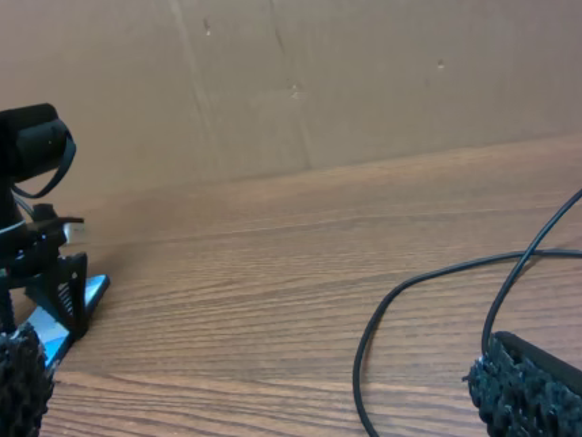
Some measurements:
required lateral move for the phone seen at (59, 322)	left
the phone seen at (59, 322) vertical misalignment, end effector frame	down by 216 millimetres
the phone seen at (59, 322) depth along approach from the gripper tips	254 millimetres
